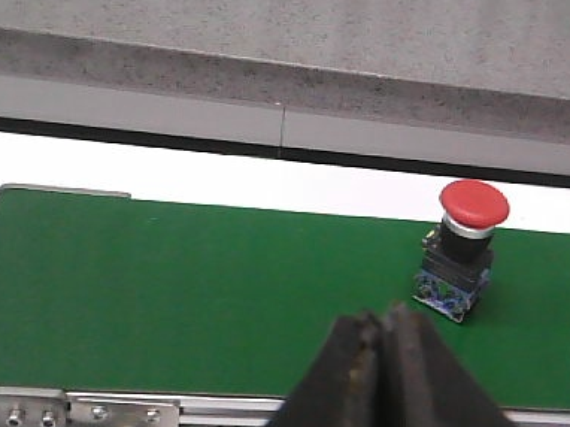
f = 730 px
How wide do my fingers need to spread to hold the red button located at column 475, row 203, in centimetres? Maybe 3.7 cm.
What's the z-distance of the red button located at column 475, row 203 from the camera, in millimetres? It's roughly 386 mm from the lens.
